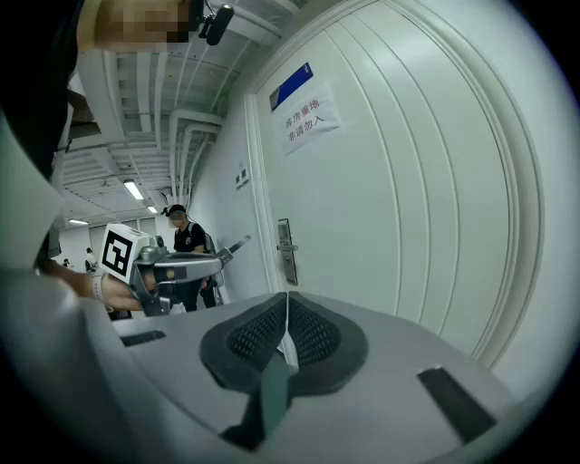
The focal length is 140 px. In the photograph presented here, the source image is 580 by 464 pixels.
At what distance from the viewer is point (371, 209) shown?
14.36 inches

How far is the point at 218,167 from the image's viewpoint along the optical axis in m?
1.258

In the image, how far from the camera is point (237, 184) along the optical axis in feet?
3.105

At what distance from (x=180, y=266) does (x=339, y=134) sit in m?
0.536

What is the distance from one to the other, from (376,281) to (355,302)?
0.397ft

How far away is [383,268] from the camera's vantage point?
0.356 meters

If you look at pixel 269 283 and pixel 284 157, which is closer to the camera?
pixel 284 157

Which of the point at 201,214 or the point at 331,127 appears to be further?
the point at 201,214

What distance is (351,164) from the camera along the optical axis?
1.256 feet

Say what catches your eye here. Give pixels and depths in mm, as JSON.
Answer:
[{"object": "lock", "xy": [285, 252], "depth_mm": 665}]

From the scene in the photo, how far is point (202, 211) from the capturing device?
2.183 m

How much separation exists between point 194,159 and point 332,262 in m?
2.195

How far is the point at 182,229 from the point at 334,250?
5.404 ft

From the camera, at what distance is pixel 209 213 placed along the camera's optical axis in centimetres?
175.2

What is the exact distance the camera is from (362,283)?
16.20 inches

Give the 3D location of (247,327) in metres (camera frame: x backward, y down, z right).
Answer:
(-0.064, 0.054, -0.024)

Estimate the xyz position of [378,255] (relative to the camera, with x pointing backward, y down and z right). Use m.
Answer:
(-0.365, 0.077, 0.262)

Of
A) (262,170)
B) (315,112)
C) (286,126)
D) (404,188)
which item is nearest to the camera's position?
(404,188)
